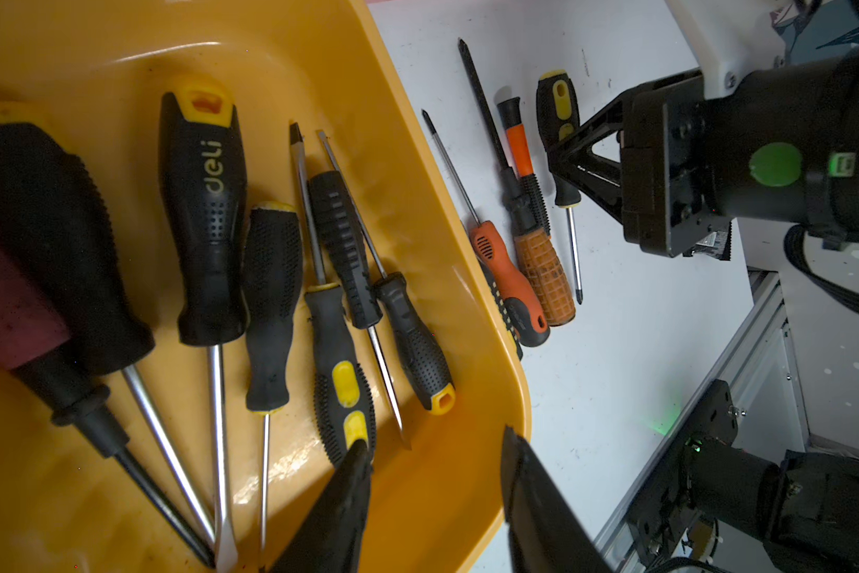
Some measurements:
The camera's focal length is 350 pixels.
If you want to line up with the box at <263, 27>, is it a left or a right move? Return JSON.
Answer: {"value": "left"}
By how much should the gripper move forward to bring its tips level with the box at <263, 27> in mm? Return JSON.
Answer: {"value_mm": 111}
